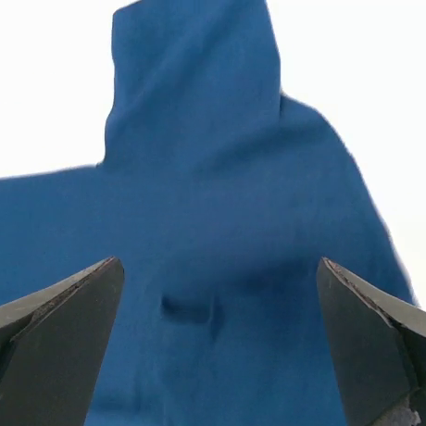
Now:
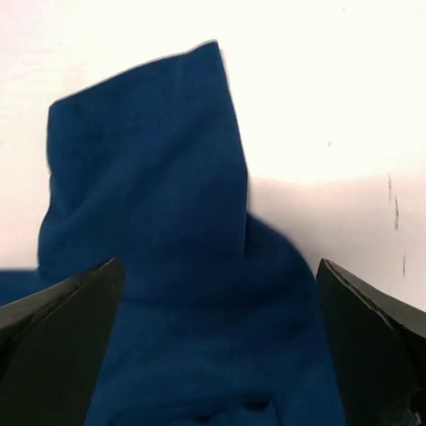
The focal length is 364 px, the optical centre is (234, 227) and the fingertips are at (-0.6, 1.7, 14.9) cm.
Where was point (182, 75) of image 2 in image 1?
out of view
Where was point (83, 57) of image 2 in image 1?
out of view
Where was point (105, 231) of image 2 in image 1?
[159, 115]
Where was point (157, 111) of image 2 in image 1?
[200, 6]
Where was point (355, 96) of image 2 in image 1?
out of view
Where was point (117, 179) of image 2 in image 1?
[168, 67]
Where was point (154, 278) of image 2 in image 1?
[199, 155]
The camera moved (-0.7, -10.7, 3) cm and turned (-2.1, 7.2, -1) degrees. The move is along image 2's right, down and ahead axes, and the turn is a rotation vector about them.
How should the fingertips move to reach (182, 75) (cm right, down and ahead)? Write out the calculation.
In image 1: out of view, so can't triangulate
Estimated depth ≈ 23.6 cm
Right of the camera = (x - centre x) · depth / focal length = (182 - 234) · 23.6 / 364 = -3.4 cm
Down from the camera = (y - centre y) · depth / focal length = (75 - 227) · 23.6 / 364 = -9.9 cm
From the fingertips = (right, down, depth) - fingertips = (-3.4, -9.9, 23.6) - (-0.6, 1.7, 14.9) = (-2.8, -11.6, 8.7) cm
Between the fingers? no
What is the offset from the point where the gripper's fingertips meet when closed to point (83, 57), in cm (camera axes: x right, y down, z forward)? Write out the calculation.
In image 1: out of view, so can't triangulate
Estimated depth ≈ 24.1 cm
Right of the camera ≈ -10.1 cm
Down from the camera ≈ -11.4 cm
From the fingertips = (right, down, depth) - fingertips = (-10.1, -11.4, 24.1) - (-0.6, 1.7, 14.9) = (-9.5, -13.1, 9.2) cm
Between the fingers? no
